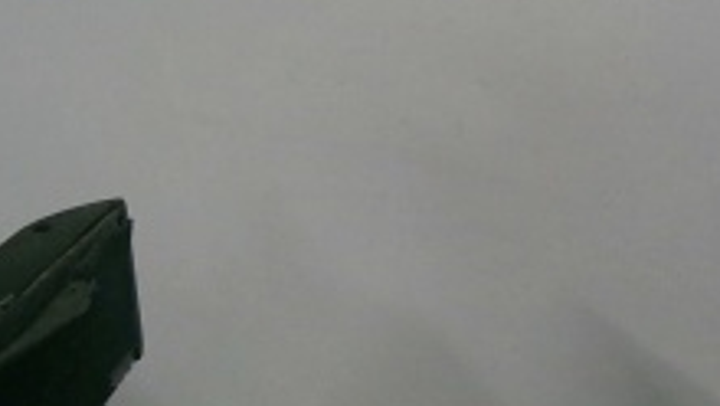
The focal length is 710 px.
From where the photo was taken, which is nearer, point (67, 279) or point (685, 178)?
point (67, 279)

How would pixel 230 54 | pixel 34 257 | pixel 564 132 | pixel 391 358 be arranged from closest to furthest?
pixel 34 257 → pixel 391 358 → pixel 564 132 → pixel 230 54

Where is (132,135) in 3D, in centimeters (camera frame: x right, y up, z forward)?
(-5.4, 1.6, 17.3)

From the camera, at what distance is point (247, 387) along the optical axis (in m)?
0.135

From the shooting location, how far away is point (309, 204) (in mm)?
155

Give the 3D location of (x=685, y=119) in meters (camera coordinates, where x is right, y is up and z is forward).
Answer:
(0.072, 0.018, 0.152)

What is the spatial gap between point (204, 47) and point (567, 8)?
9.3cm

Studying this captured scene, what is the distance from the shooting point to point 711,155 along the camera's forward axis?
0.146 meters

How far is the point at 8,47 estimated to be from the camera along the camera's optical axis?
196mm

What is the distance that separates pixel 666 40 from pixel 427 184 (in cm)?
6.9

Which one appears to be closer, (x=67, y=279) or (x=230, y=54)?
(x=67, y=279)

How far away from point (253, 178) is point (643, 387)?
91 millimetres

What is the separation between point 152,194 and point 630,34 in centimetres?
11.8

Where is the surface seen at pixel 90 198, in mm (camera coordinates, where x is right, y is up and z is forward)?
(-61, 1, 165)

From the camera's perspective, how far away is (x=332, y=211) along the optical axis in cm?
15.3

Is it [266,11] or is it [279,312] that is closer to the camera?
[279,312]

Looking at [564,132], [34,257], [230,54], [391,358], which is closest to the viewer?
[34,257]

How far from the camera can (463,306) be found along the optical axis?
0.137m

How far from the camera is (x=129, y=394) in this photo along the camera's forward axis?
0.137 m

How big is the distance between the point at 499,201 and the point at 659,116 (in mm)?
42

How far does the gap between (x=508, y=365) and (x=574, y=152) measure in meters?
0.050

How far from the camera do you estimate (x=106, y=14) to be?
0.649 feet

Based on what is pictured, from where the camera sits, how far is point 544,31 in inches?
6.78
